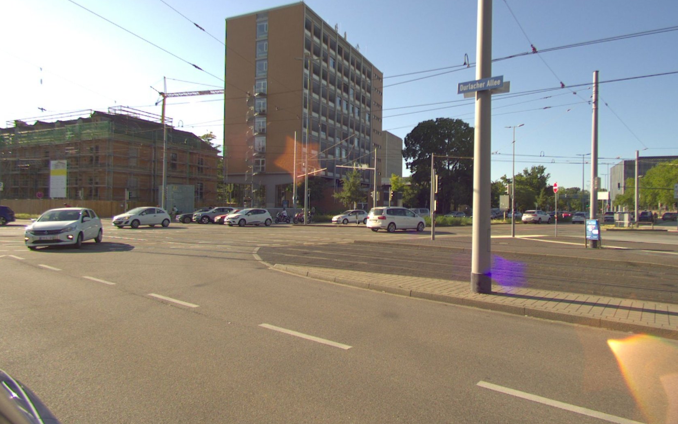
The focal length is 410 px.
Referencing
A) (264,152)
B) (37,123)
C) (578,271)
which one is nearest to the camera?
(578,271)

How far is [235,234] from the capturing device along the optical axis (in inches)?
994

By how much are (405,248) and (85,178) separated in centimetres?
5406

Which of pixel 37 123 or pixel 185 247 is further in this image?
pixel 37 123

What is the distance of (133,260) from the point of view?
1236 cm

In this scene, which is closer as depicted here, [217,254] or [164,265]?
[164,265]

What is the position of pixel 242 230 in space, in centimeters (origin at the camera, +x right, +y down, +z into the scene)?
(-668, 125, 2864)

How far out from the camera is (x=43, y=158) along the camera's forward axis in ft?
203

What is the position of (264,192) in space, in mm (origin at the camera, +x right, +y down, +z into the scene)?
(-13944, -3643, 77241)

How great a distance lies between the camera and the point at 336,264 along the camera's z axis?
1210cm

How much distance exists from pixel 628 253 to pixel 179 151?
5979cm

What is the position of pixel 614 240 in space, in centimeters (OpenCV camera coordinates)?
(1515, 151, 2195)

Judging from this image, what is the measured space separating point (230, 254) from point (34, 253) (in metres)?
6.47

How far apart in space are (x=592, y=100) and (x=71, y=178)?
210ft

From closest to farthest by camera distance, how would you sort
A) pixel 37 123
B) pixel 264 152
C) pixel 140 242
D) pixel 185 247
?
pixel 185 247, pixel 140 242, pixel 37 123, pixel 264 152

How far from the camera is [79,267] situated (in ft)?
35.2

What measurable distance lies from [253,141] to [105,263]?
6879 cm

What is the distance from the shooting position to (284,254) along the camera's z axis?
14710 millimetres

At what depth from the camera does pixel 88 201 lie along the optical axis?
56.0 metres

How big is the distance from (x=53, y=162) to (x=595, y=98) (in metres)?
68.6

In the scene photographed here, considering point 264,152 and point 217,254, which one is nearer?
point 217,254

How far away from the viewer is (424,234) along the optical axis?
2698cm

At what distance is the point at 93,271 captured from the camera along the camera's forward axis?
33.9 ft
